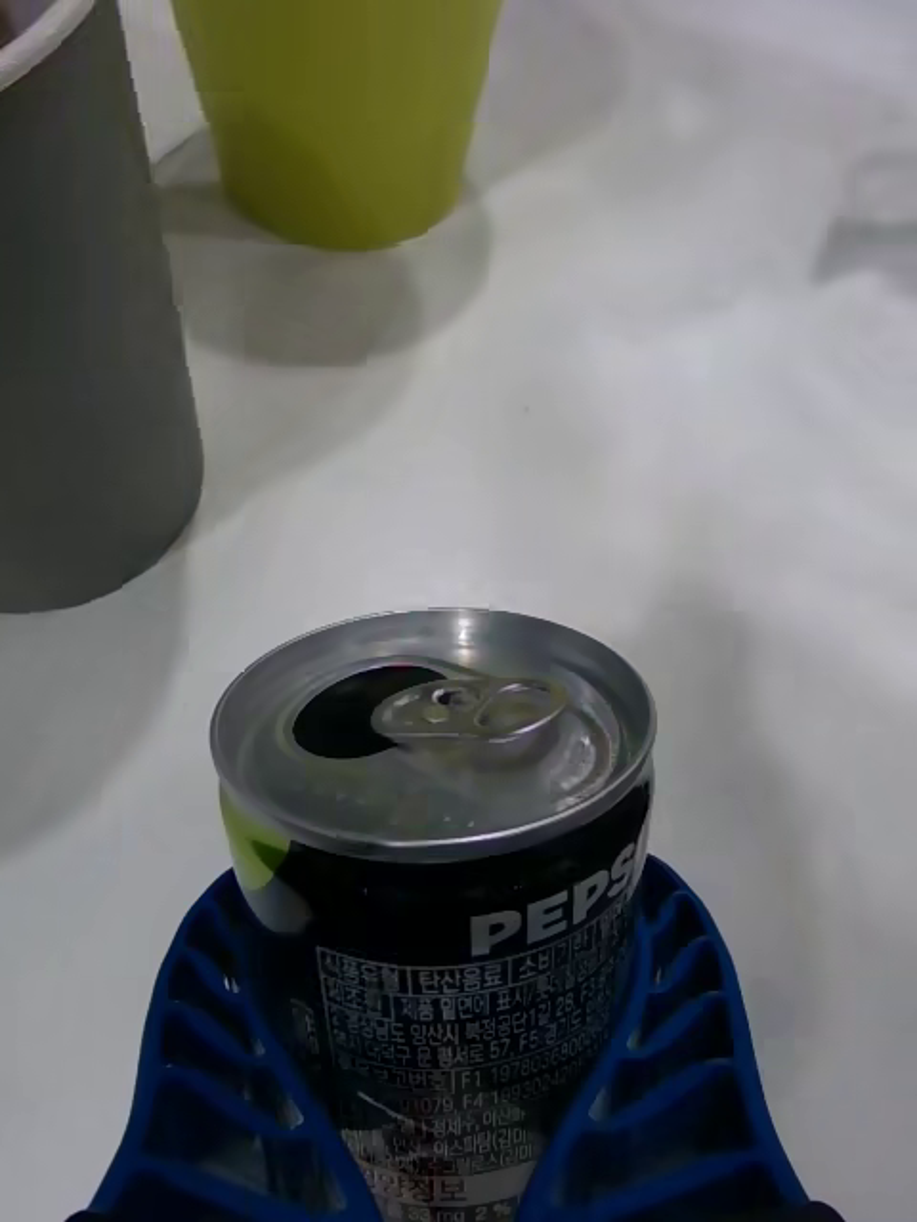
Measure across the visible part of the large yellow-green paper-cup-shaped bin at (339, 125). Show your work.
True size ≈ 14.8 cm
Edges: (211, 125), (472, 125)
Apparent size = 472 − 211 = 261 px
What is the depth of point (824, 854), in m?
0.34
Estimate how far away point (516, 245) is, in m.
0.48
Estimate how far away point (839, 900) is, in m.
0.33
